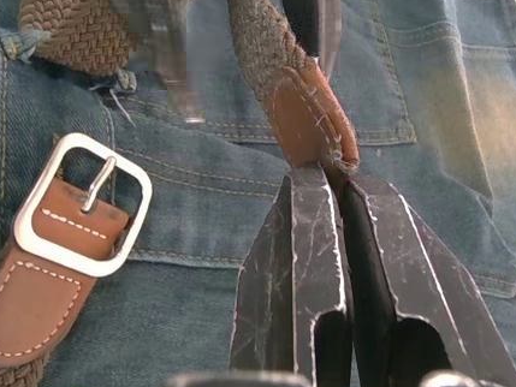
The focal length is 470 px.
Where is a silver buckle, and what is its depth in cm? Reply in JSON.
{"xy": [30, 242], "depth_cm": 15.5}
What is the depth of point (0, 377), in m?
0.143
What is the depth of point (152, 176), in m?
0.203
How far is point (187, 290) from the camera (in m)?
0.194
